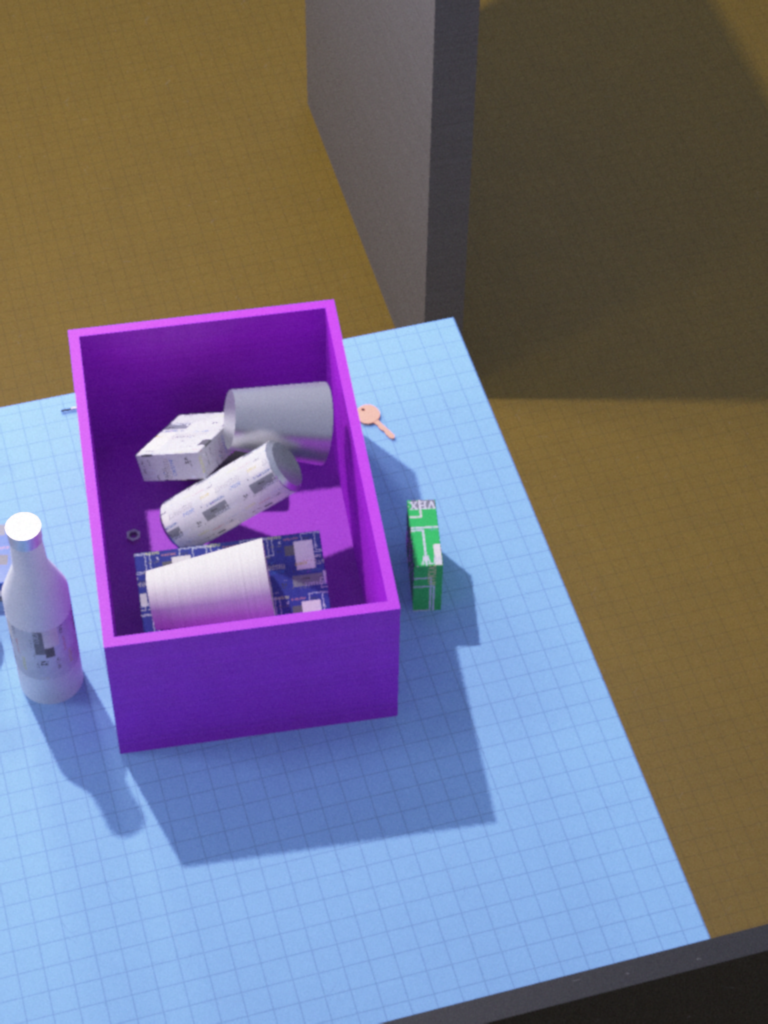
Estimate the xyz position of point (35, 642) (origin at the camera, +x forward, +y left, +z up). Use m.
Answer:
(2.022, 0.314, -0.118)

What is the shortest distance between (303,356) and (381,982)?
0.646 m

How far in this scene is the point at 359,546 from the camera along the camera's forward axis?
2153 mm

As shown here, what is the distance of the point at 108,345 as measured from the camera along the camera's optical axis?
2.179 metres

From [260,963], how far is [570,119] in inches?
91.61

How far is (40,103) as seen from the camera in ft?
13.000

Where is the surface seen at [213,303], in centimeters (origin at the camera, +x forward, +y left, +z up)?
(366.1, 27.9, 34.1)

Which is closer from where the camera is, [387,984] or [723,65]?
[387,984]

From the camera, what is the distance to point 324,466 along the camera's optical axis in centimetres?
228.1

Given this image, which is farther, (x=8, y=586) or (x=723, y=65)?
(x=723, y=65)

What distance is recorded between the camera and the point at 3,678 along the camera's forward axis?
2.118m

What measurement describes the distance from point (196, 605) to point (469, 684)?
0.280m

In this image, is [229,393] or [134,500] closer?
[229,393]

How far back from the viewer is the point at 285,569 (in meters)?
2.093

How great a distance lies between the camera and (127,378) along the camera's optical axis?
222.0cm

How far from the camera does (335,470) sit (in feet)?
7.472

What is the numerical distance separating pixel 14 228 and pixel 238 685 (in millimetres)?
1927
